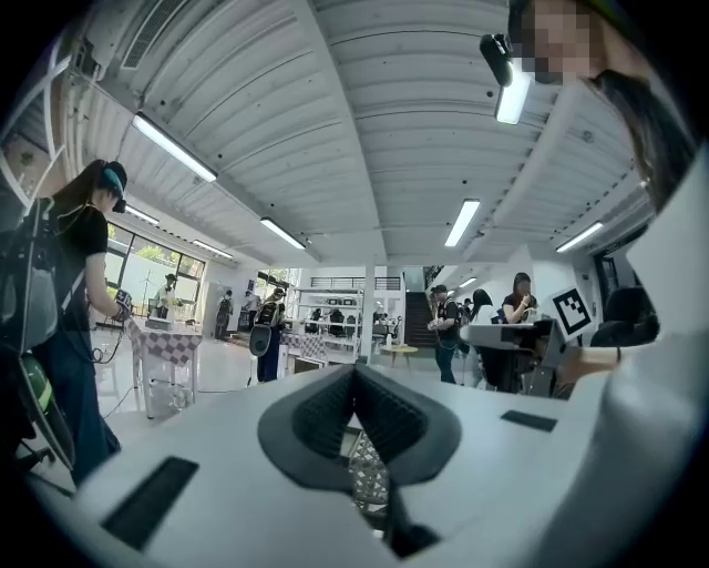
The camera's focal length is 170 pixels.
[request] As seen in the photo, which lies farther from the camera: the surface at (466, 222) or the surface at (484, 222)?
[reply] the surface at (484, 222)
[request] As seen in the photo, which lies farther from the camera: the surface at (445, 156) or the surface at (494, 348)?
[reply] the surface at (445, 156)
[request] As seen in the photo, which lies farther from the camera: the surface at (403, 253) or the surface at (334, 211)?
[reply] the surface at (403, 253)
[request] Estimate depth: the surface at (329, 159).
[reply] 1.74 m
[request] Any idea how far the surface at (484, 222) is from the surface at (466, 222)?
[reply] 1.00 m
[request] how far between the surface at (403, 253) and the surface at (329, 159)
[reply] 3.01 m
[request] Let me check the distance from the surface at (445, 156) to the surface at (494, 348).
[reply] 2.23 m
